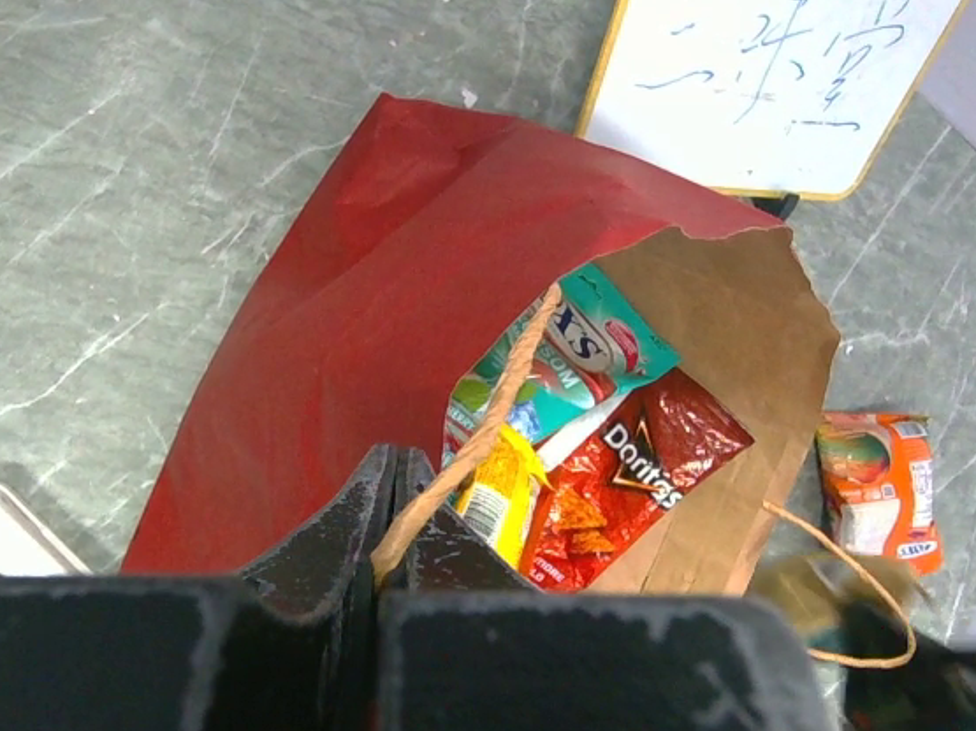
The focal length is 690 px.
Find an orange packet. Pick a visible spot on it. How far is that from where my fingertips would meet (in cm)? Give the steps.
Where the fingertips would meet: pixel (435, 464), depth ≈ 14.9 cm
Orange packet: pixel (874, 455), depth ≈ 62.0 cm
Forward = object depth - fingertip depth = 62.0 - 14.9 = 47.1 cm
Right of the fingertips ≈ 40.4 cm
Down from the fingertips ≈ 5.3 cm
Total distance = sqrt(forward^2 + right^2 + down^2) = sqrt(47.1^2 + 40.4^2 + 5.3^2) = 62.3 cm
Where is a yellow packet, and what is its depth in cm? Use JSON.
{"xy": [498, 499], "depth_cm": 34.5}
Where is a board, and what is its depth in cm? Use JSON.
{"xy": [757, 72], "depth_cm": 48.1}
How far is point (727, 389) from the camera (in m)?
0.387
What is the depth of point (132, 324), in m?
0.411
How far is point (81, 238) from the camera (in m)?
0.397
